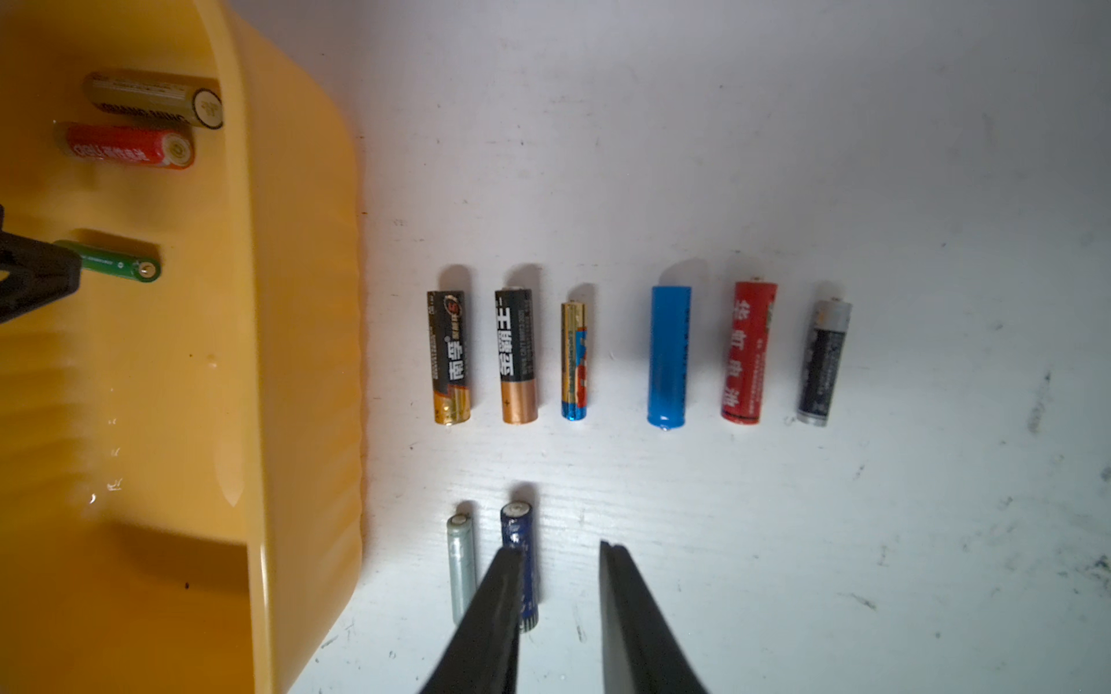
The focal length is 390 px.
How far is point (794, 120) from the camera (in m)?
0.135
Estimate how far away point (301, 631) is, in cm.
12.6
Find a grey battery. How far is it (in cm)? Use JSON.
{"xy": [831, 312], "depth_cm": 13.5}
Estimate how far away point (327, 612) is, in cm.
14.4
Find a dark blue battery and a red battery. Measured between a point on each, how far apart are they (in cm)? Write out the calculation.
Dark blue battery: pixel (669, 297), depth ≈ 13.6 cm
Red battery: pixel (754, 295), depth ≈ 13.2 cm
Difference in the image plane ≈ 2.8 cm
Depth difference = 13.6 − 13.2 = 0.4 cm
Distance = √(difference in the image plane² + depth difference²) = √(2.8² + 0.4²) = 2.8 cm
